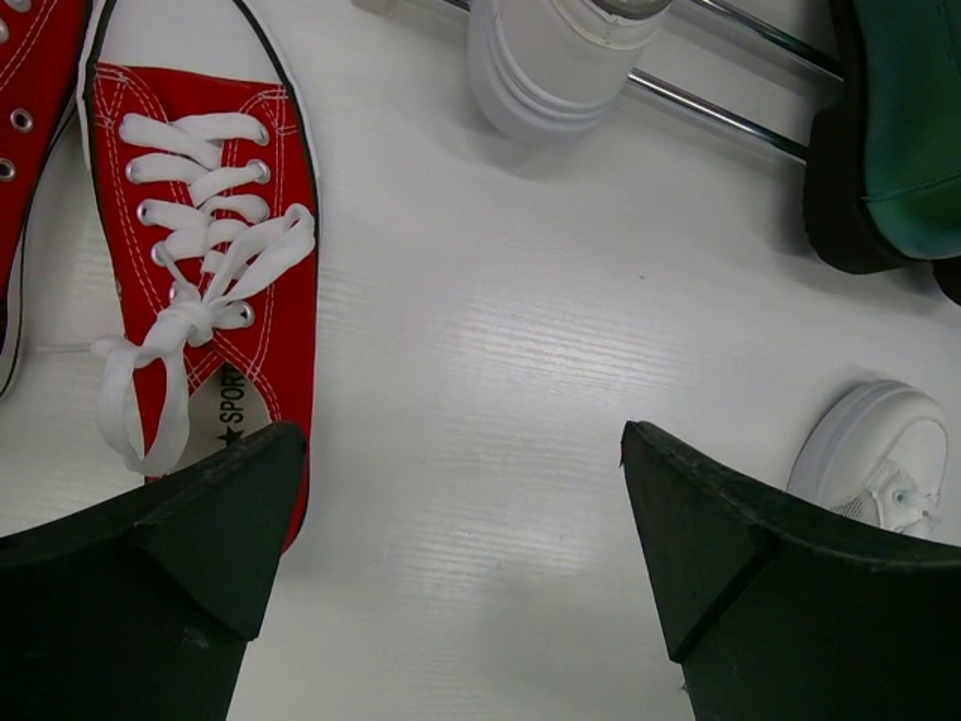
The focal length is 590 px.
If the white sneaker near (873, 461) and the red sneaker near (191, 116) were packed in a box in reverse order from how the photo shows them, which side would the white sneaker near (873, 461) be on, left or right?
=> left
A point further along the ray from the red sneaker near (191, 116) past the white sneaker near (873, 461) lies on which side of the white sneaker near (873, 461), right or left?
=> right
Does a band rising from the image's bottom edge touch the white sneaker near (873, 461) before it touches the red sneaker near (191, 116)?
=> yes
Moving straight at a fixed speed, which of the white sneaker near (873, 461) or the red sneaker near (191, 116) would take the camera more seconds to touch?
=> the white sneaker
